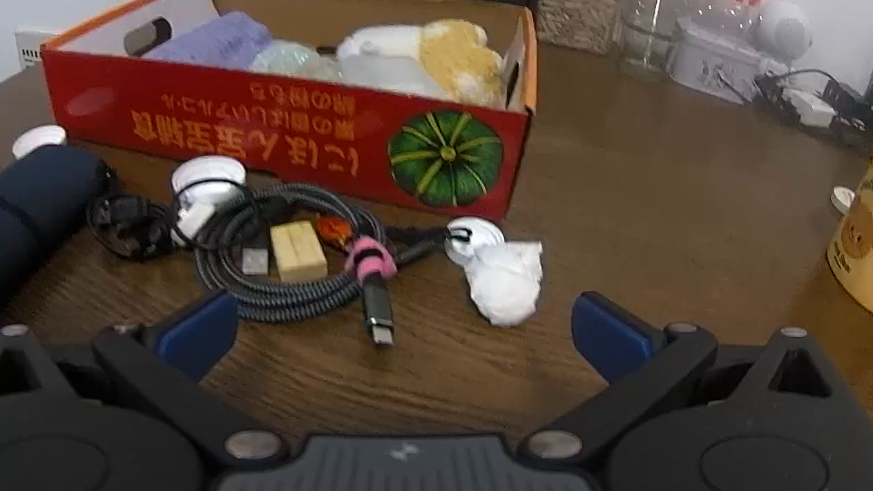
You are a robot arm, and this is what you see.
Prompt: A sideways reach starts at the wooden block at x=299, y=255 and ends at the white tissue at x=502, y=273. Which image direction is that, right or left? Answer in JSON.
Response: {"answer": "right"}

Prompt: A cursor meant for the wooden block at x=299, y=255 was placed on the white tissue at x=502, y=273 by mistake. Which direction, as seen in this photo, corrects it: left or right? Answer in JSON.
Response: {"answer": "left"}

